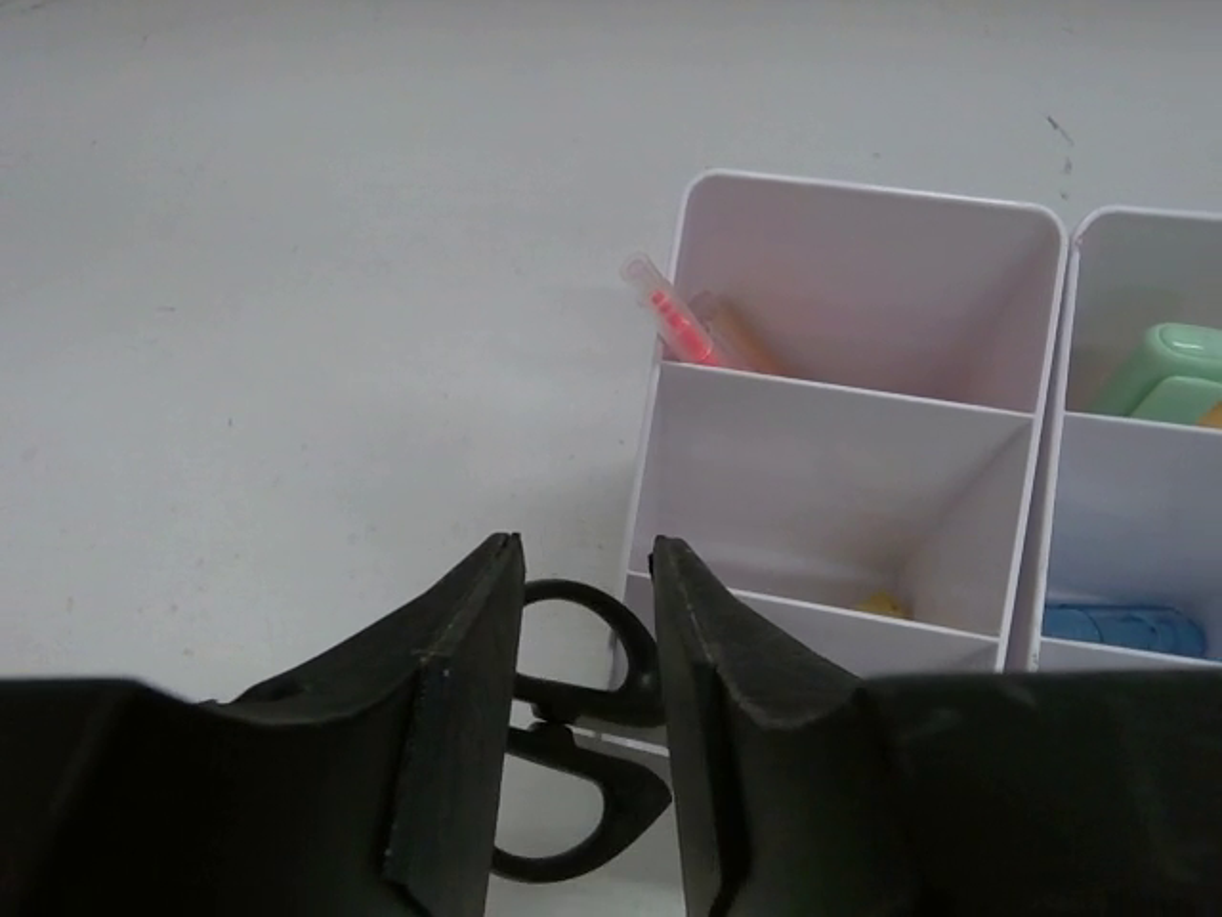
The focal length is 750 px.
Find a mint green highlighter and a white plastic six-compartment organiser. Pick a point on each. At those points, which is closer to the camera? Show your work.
Mint green highlighter: pixel (1169, 381), depth ≈ 18.0 cm
White plastic six-compartment organiser: pixel (930, 467), depth ≈ 20.4 cm
Compare the depths: 18.0 < 20.4
Closer to the camera: mint green highlighter
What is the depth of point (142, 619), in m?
0.288
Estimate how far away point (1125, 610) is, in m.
0.253
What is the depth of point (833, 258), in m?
0.209
